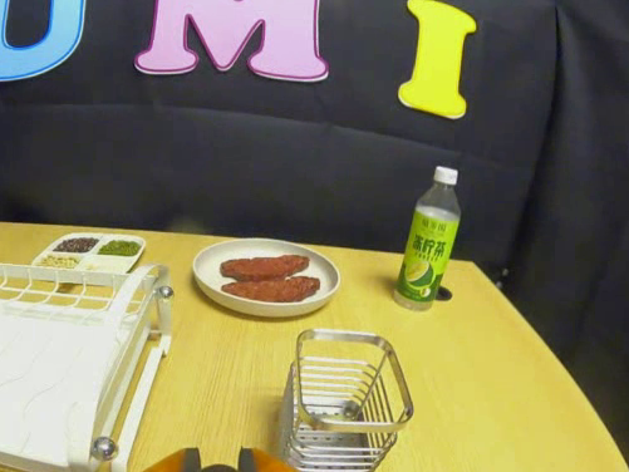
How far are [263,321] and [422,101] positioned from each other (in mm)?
594

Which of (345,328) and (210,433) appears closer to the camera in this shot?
(210,433)

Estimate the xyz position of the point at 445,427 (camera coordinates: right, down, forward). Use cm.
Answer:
(13.3, 19.7, 33.5)

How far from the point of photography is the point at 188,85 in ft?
2.17

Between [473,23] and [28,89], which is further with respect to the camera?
[473,23]

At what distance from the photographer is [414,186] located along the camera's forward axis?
2.719ft

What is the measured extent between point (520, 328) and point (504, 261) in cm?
47.1

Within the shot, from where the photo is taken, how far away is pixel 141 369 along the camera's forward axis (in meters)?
0.34

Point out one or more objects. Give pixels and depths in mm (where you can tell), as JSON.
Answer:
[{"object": "wire basket", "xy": [345, 407]}, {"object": "wooden table", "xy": [515, 447], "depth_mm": 315}, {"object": "small divided tray", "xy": [92, 252], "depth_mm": 539}, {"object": "green bottle", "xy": [428, 242], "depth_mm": 519}]

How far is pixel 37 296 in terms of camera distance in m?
0.42

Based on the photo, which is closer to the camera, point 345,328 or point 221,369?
point 221,369

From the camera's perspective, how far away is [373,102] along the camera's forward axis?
0.75 meters

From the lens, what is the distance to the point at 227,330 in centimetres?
43.7

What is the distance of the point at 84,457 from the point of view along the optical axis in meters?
0.16

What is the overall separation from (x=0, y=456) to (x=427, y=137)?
33.84 inches

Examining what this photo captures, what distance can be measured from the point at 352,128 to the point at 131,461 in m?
0.70

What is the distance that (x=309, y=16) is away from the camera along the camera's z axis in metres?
0.66

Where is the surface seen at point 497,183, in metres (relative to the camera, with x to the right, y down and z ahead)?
(0.427, -0.147, 0.879)
